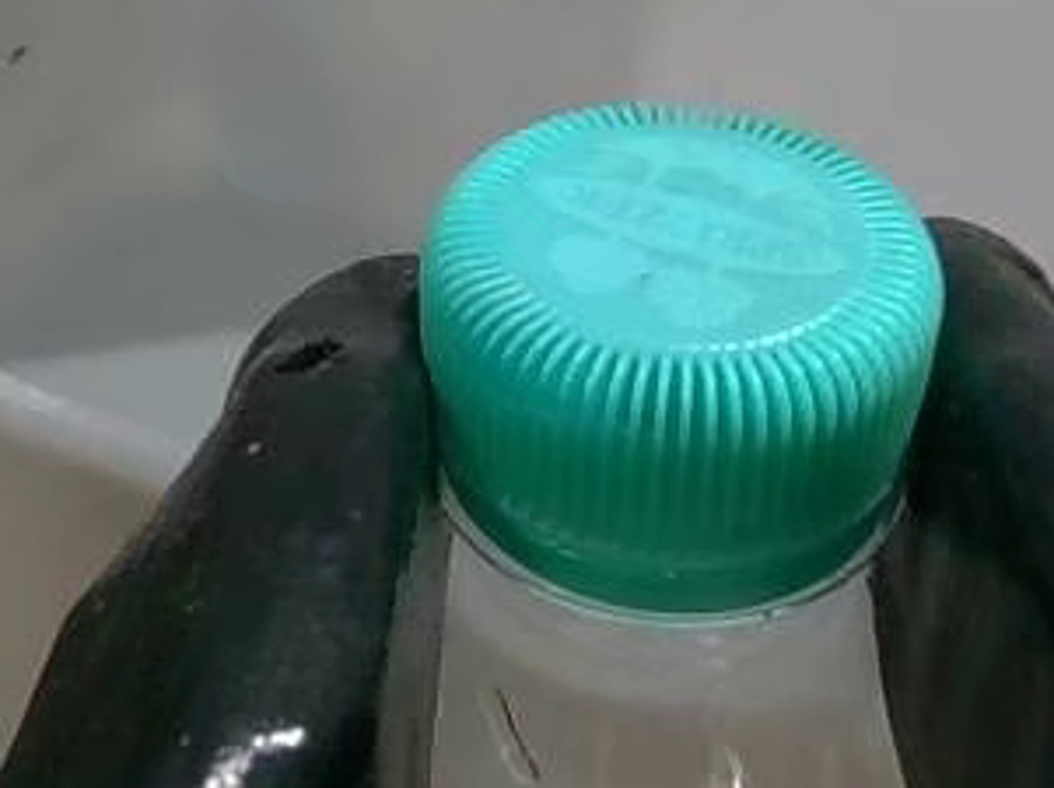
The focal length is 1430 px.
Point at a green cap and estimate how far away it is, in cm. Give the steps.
Pixel: (684, 302)
Edges: (427, 335), (921, 387)
Span in the image = sqrt((921 - 427)**2 + (387 - 335)**2) = 497 px
True span ~ 2.8 cm
Distance = focal length * true span / span in the image = 1430 * 2.8 / 497 = 8.1 cm
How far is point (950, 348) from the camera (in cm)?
8.0
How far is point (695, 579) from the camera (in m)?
0.078
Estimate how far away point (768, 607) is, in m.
0.080
